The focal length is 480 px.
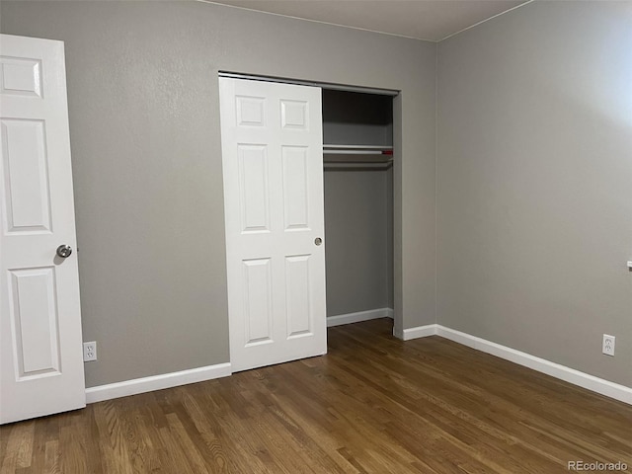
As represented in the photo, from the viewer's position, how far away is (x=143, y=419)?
2.75 m

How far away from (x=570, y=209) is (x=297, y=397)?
211 cm

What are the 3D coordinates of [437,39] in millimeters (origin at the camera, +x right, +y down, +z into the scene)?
(1020, -1657, 4047)

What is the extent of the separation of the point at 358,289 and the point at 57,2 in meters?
3.33

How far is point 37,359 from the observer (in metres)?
2.74

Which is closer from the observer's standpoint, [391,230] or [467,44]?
[467,44]

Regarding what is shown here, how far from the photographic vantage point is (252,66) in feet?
11.0

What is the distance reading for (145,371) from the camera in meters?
3.14

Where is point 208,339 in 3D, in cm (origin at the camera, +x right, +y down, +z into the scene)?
(-74, 71, 334)

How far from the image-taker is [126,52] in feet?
9.82

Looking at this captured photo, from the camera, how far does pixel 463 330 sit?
4.03 metres

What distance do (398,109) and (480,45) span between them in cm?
77

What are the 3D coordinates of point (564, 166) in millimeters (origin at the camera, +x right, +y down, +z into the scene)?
(1609, -457, 3133)

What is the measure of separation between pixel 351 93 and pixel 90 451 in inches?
143

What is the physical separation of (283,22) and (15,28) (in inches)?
65.9

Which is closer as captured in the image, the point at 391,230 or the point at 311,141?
the point at 311,141

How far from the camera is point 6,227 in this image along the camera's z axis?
2637mm

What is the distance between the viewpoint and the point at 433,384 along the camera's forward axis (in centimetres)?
317

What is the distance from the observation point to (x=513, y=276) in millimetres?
3543

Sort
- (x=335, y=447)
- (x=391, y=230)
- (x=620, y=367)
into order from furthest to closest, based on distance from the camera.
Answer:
(x=391, y=230) > (x=620, y=367) > (x=335, y=447)

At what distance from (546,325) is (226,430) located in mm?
2220

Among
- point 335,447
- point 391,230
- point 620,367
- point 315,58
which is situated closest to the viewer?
point 335,447

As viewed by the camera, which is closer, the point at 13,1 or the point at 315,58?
the point at 13,1
